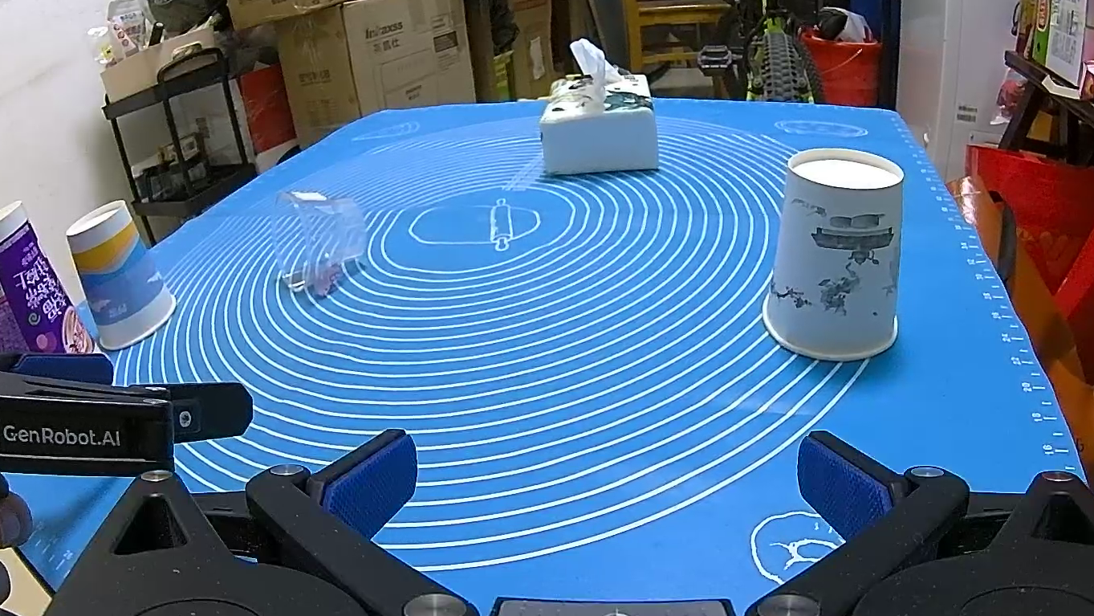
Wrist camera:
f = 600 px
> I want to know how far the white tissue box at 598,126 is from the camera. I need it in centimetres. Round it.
45 centimetres
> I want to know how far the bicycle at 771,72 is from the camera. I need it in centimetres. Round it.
80 centimetres
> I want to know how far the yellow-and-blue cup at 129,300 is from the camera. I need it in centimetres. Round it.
30 centimetres
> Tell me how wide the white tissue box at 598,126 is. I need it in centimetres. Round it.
9 centimetres
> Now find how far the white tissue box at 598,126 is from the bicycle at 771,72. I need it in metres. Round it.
0.46 metres
